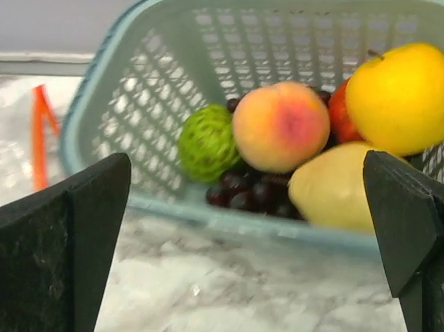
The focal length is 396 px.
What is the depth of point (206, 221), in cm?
23.3
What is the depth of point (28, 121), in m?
0.527
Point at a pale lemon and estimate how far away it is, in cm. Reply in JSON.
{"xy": [338, 186], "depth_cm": 26.6}
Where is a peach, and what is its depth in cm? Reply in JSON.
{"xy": [279, 126], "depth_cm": 30.4}
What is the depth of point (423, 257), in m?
0.096
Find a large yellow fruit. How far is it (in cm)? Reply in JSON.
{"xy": [404, 98], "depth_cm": 25.6}
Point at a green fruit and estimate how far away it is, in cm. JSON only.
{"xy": [206, 143], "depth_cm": 36.5}
